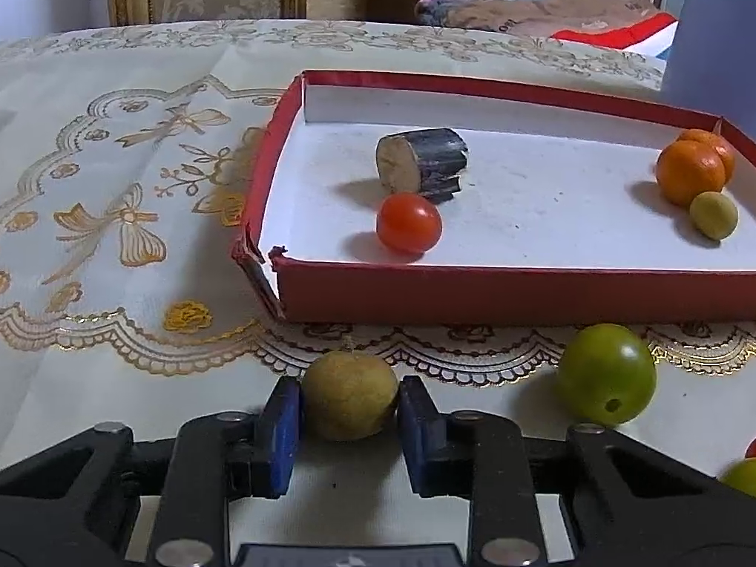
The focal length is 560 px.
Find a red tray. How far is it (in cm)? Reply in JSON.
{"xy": [577, 285], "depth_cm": 18.8}
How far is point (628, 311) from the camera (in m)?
0.202
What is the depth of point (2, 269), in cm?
22.1
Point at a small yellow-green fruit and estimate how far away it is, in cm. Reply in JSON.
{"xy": [714, 214], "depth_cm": 25.6}
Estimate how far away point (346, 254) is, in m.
0.242
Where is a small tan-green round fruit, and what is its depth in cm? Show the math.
Pixel: (349, 392)
Endpoints: (320, 438), (371, 355)
Span in the image = sqrt((371 - 320)^2 + (438 - 355)^2) = 97 px
Physical span: about 2.6 cm
Distance from the camera = focal length * physical span / span in the image = 560 * 2.6 / 97 = 15.0 cm
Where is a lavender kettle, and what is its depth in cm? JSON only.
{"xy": [751, 24], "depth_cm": 34.8}
